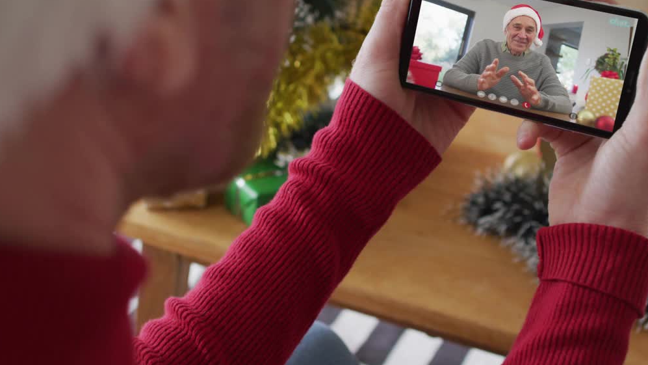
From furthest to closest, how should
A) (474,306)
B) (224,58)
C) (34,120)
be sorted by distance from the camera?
(474,306) → (224,58) → (34,120)

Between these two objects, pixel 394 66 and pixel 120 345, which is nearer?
pixel 120 345

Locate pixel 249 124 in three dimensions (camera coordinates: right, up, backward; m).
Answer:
(-0.03, 0.03, -0.33)

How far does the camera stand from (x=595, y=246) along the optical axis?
1.99 ft

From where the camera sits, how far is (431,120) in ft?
2.32

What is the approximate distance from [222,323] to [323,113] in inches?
19.5

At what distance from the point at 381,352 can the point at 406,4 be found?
739mm

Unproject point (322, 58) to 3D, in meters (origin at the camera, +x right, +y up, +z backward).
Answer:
(0.00, 0.15, -0.91)

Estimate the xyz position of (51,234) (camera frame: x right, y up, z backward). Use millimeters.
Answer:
(-102, -20, -274)

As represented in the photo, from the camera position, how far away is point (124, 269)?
12.2 inches

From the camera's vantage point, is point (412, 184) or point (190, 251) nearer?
point (412, 184)

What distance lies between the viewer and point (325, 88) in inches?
37.5

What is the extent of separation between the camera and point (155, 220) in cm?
89

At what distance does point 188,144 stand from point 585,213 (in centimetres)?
44

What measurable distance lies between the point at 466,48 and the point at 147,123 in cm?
44

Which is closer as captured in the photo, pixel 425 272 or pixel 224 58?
pixel 224 58

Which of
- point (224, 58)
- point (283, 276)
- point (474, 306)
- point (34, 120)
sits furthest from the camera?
point (474, 306)

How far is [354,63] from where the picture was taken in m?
0.71

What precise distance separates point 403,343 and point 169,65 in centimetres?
108

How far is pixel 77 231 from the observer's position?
281 mm

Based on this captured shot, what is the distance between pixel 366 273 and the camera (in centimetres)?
83

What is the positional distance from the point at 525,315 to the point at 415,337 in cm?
53

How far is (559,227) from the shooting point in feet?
2.10
